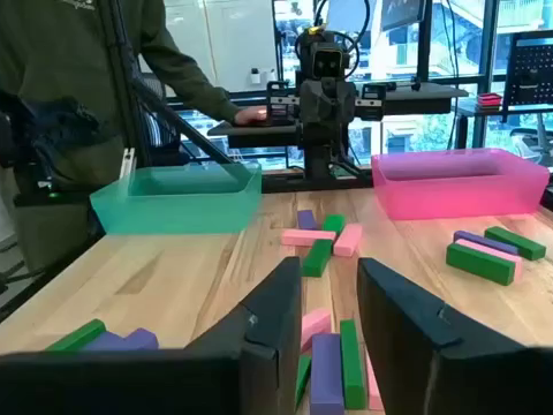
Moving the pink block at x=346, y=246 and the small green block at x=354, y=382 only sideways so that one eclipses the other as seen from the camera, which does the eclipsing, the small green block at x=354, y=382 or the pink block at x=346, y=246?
The small green block

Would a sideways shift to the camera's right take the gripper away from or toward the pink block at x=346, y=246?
Toward

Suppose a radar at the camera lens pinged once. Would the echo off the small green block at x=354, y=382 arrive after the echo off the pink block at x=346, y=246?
No

